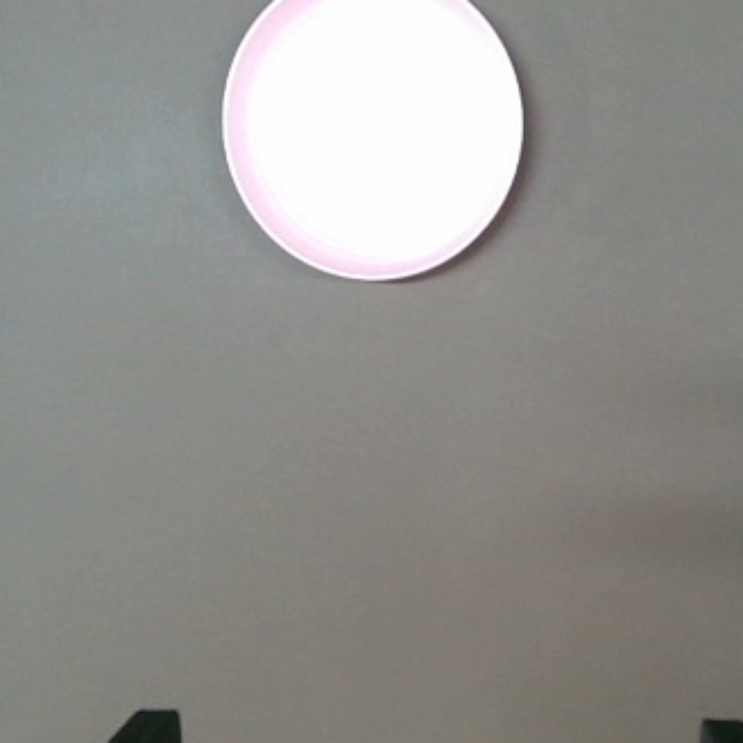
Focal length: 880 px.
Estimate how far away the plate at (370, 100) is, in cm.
58.3
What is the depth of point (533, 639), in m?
0.659
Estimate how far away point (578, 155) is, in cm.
59.2
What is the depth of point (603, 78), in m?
0.583
